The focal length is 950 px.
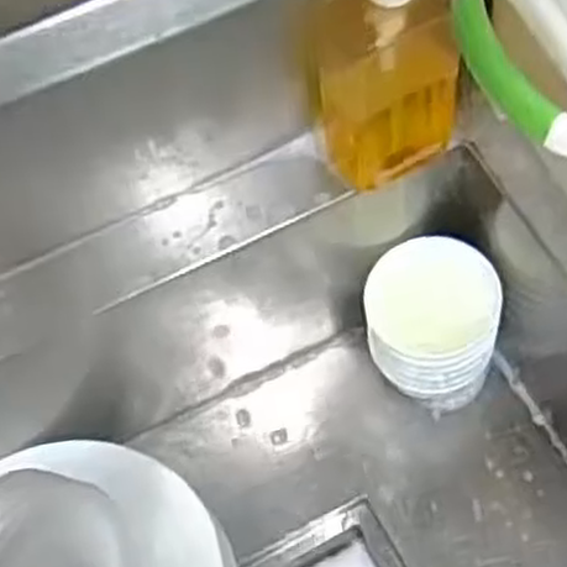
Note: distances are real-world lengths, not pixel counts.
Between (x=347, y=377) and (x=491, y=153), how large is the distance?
0.806 feet

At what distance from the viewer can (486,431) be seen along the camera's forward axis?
0.820 m

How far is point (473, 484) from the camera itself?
2.610 feet

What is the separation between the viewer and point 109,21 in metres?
0.596

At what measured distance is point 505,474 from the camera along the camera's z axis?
798 millimetres

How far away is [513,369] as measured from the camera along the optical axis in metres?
0.836

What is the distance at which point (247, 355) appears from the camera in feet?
2.907

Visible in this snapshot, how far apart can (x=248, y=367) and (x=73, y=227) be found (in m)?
0.243

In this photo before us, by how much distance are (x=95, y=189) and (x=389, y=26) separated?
0.752 feet

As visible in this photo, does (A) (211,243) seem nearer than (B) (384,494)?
Yes

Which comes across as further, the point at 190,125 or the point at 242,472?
the point at 242,472

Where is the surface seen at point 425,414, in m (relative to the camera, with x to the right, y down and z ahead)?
(0.126, 0.116, 0.834)

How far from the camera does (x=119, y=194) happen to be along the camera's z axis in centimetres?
70.2

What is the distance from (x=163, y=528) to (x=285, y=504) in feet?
0.431

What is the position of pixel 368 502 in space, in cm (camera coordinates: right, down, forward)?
(7.2, 18.7, 80.0)

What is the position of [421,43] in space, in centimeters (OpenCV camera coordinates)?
(9.0, -15.1, 63.6)

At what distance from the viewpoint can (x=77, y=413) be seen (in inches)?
33.41

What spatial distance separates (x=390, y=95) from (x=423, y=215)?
164 millimetres

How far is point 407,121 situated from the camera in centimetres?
69.9

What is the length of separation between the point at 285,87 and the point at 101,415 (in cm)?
33.3
